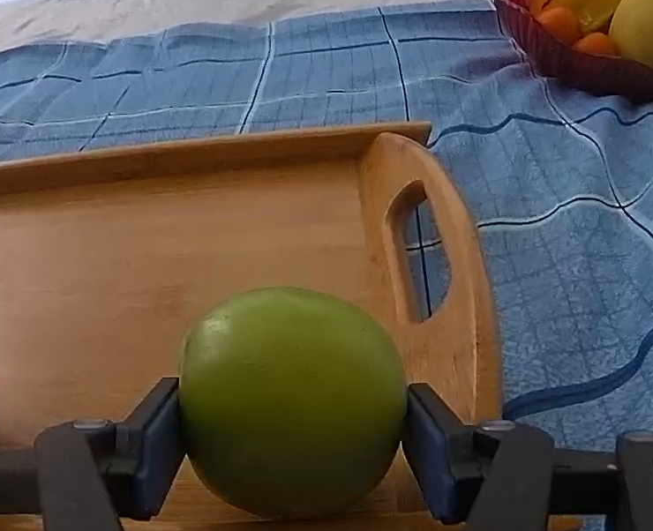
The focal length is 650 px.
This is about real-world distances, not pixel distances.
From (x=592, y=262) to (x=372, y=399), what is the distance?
16.8 cm

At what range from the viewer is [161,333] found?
0.804ft

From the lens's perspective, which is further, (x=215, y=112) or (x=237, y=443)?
(x=215, y=112)

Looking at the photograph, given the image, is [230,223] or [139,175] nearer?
[230,223]

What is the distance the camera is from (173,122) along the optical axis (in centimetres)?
44.5

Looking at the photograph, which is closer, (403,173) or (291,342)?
(291,342)

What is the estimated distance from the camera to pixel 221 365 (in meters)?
0.13

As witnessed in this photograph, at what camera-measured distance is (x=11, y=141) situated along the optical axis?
0.44 metres

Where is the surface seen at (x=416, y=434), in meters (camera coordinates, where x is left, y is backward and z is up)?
(-0.017, -0.123, -0.032)

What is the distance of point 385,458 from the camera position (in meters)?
0.13

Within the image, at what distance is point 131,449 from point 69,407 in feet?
0.42

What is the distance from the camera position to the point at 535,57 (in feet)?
1.52

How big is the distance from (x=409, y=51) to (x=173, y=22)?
14.72 inches

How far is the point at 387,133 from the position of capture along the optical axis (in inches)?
13.30

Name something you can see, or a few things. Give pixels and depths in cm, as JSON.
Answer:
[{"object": "green apple", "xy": [292, 414], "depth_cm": 12.3}, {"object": "red bowl", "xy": [610, 68], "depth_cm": 42.0}]

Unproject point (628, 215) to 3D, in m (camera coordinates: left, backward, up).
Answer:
(-0.139, -0.281, 0.022)

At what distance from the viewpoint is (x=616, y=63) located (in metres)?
0.42

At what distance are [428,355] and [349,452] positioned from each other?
8.3 centimetres
